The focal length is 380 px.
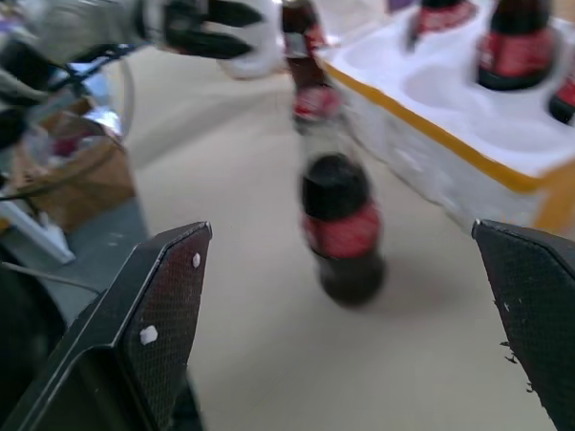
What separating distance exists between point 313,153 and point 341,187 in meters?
0.028

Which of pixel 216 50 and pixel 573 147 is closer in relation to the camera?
pixel 573 147

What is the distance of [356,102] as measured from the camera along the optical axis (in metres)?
0.360

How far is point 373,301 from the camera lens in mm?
307

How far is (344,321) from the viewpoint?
303mm

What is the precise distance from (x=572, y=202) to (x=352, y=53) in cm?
23.0

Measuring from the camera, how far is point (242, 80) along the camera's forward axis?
2.014 ft

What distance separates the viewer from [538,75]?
0.936ft

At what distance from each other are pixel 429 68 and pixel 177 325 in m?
0.334

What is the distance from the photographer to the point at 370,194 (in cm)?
24.7

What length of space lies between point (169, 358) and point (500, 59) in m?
0.325

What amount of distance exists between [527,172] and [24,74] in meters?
0.480

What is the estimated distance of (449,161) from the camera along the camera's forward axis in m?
0.278

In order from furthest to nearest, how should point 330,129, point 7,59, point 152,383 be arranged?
point 7,59 → point 330,129 → point 152,383

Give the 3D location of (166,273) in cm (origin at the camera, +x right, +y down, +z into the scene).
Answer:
(-2.3, 1.1, 7.1)

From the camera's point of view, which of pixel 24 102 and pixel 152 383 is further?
pixel 24 102

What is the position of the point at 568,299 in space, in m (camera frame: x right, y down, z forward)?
(0.049, 0.015, 0.065)

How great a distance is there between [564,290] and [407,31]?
14.46 inches

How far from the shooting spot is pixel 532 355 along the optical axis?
0.076 m

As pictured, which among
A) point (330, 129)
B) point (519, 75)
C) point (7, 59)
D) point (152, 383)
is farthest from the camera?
point (7, 59)

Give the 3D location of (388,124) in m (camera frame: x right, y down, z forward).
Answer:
(0.089, -0.080, 0.331)

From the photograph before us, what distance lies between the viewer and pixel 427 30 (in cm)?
36.1

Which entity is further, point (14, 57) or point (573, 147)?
point (14, 57)
